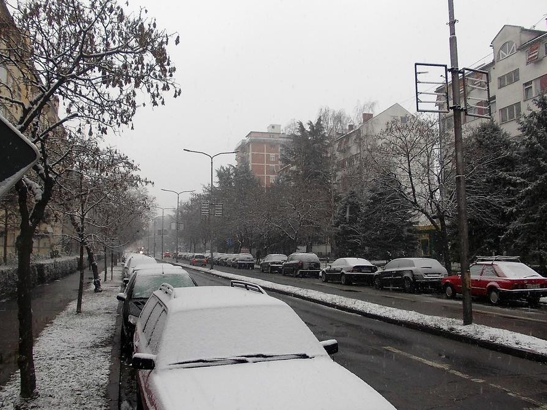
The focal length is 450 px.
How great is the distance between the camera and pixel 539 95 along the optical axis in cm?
2485

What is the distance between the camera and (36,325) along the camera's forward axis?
34.7 feet

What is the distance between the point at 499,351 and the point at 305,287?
49.7ft

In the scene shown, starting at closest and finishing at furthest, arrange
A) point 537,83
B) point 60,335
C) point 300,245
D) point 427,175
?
point 60,335 < point 427,175 < point 537,83 < point 300,245

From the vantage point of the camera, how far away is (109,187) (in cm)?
1272

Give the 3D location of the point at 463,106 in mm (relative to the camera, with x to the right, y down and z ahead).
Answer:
(4845, -2522, 11538)

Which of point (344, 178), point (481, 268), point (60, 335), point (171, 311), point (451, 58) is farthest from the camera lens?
point (344, 178)

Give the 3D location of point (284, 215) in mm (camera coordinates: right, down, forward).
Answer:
(1045, 998, 41292)

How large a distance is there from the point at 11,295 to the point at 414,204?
19.0 m

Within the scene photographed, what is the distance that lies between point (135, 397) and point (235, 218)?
152ft

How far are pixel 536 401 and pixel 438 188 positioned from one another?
18.4 meters

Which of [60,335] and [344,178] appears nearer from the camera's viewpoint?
[60,335]

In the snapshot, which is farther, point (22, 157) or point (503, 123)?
point (503, 123)

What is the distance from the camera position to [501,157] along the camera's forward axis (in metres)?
26.0

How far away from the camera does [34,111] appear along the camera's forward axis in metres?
5.86

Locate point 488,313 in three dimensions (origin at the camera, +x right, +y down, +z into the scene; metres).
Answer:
(6.52, 3.31, 13.77)

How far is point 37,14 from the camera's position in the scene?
245 inches

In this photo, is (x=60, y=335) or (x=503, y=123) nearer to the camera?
(x=60, y=335)

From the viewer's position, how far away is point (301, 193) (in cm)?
4149

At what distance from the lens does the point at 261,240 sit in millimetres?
53793

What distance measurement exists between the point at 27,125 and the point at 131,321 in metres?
3.76

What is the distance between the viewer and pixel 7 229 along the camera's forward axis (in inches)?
795

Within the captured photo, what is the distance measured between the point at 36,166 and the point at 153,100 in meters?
1.90
